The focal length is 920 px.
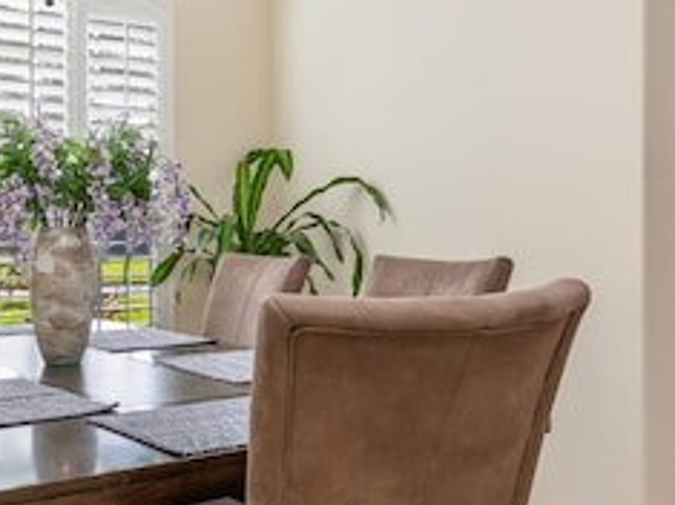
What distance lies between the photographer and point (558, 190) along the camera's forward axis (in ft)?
10.9

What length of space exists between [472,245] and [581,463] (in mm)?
937

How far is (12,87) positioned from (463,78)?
194 centimetres

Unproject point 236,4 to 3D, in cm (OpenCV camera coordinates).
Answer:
(-52, -128, 474)

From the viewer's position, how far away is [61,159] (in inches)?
85.4

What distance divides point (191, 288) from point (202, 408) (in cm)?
290

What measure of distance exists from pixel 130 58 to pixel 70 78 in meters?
0.34

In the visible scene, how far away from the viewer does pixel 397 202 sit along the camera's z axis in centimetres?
409

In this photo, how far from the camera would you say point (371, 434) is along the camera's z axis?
1.19 meters

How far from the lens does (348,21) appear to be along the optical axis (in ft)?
14.3

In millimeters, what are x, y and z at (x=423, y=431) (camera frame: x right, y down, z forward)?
(115, 239, 1236)

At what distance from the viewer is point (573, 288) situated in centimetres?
134

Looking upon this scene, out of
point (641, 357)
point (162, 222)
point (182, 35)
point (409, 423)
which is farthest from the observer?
point (182, 35)

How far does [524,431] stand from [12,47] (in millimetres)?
3326

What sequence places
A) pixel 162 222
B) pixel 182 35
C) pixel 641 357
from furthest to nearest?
1. pixel 182 35
2. pixel 641 357
3. pixel 162 222

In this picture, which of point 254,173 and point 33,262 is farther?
point 254,173

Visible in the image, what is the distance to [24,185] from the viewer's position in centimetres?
213

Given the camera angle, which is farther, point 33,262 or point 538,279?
point 538,279

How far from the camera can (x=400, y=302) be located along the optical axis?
1165mm

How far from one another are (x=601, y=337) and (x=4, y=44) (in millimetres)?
2747

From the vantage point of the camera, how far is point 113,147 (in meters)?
2.21

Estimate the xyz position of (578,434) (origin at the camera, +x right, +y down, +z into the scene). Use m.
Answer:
(0.86, 0.65, 3.30)
